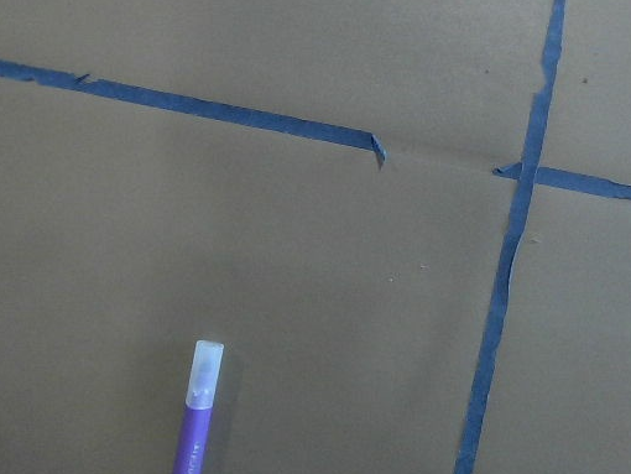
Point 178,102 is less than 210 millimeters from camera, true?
No
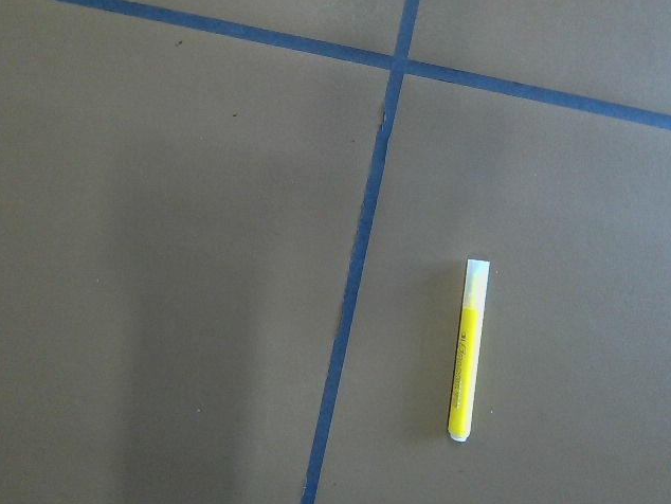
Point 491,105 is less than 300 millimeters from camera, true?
No
